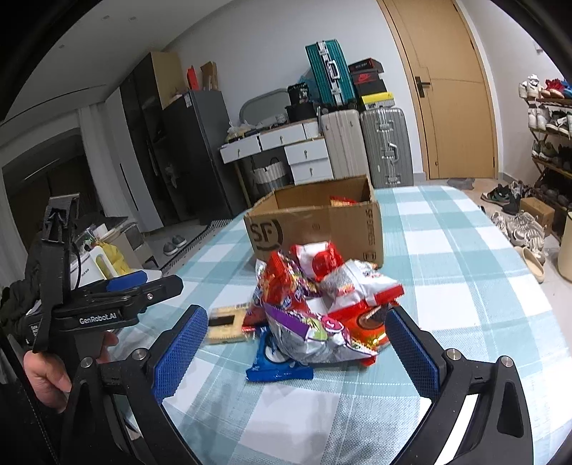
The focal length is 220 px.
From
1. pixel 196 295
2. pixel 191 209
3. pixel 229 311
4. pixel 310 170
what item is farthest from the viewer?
pixel 191 209

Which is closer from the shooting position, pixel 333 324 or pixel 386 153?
pixel 333 324

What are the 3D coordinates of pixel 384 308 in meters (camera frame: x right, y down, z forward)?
(0.104, 0.073, 0.234)

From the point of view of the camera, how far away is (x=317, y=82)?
164.1 centimetres

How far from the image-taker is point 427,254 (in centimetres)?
33.7

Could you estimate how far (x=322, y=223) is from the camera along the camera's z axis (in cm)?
32.5

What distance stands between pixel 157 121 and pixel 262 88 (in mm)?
1414

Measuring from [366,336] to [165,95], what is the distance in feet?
9.811

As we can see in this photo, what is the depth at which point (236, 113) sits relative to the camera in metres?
2.189

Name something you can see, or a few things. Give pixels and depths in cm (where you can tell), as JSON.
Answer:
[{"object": "purple-and-silver bag", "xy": [307, 333], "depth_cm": 17.1}, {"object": "open cardboard box", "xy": [315, 222], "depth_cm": 32.8}, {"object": "white-and-red bag", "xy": [358, 283], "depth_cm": 24.9}, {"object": "clear cracker pack", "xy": [227, 324]}, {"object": "blue pack", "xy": [279, 365], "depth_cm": 21.2}]

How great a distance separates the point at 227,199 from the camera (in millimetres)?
2353

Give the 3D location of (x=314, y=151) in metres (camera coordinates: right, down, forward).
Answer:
(0.177, -0.913, 1.971)

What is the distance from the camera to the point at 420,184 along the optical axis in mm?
2001

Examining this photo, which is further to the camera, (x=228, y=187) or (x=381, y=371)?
(x=228, y=187)

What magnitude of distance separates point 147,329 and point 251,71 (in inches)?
105.75

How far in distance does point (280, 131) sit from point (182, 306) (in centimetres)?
200.0

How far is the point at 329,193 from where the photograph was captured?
0.467m

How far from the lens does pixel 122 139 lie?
237.4cm
